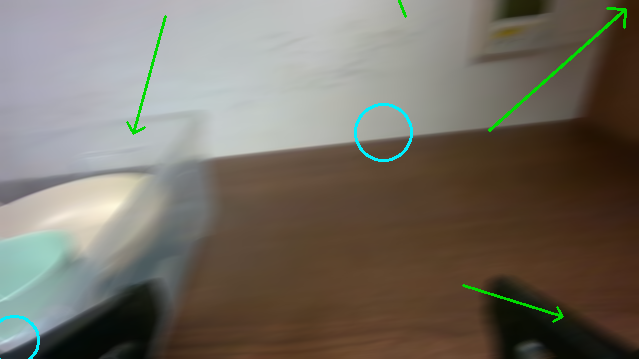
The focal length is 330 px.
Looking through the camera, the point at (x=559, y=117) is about 0.62 metres away.
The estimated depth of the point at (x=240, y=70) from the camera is 0.55 metres.
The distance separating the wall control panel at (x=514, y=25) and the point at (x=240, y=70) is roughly 0.46 metres.
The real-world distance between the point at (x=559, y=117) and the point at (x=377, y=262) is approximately 0.53 metres.
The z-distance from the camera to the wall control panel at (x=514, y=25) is 0.53 metres.
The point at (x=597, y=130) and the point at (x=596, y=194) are 0.25 metres apart.
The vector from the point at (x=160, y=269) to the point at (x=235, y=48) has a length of 0.38 metres.
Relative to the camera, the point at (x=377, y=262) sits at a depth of 0.34 metres.
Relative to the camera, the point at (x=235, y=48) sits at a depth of 0.53 metres.
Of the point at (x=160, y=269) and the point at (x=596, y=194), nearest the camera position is the point at (x=160, y=269).
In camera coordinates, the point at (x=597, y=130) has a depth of 0.58 metres.
